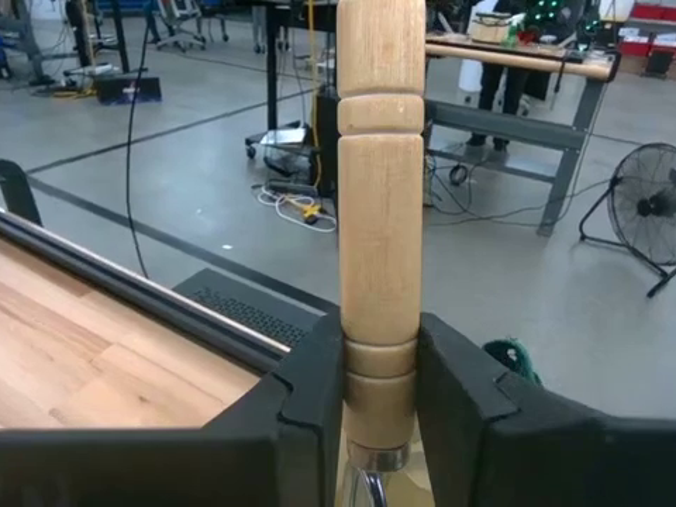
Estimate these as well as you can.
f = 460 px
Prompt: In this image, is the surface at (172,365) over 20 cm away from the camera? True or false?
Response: True

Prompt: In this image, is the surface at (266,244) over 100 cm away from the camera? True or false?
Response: True

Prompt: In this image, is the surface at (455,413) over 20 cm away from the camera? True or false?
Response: False

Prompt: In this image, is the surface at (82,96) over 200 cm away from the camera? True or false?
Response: True

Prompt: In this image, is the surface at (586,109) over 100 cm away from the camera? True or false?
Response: True

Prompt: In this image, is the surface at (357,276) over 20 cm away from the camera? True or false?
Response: False

